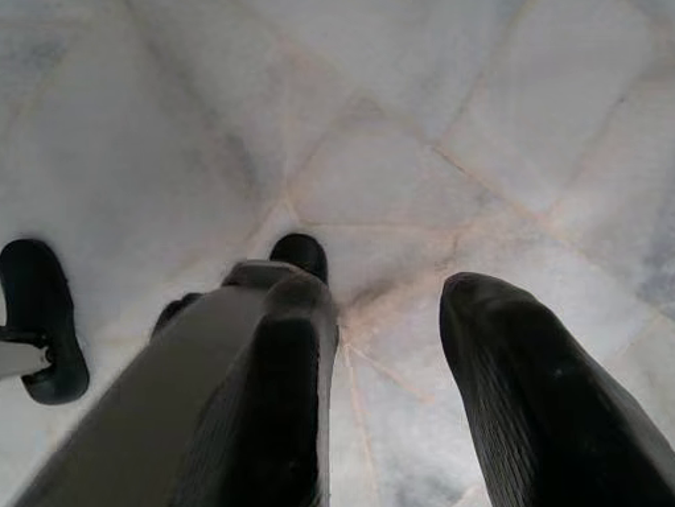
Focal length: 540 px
What distance separates the spot at (338, 215) from the camera?
A. 13.9 inches B. 24.6 inches C. 7.9 inches

B

Give the depth of the spot at (328, 165) relative to the camera.
A. 51.0 inches B. 24.5 inches

B

is the spot at (564, 334) closer than 6.4 inches to the camera
A. No B. Yes

B

If you measured straight from the spot at (353, 167) to the spot at (338, 215) with a ruler, what would you get?
A. 2.3 inches B. 1.2 inches

A

Is the gap between the camera and the spot at (177, 98) smaller than 30 inches?
A. No B. Yes

B

The spot at (647, 314) is how far from the camera?
A. 13.2 inches B. 24.4 inches

B

The spot at (258, 131) — depth?
A. 48.3 inches B. 24.6 inches

B

I'd like the distance from the camera to the spot at (353, 167).
A. 24.5 inches B. 15.7 inches

A

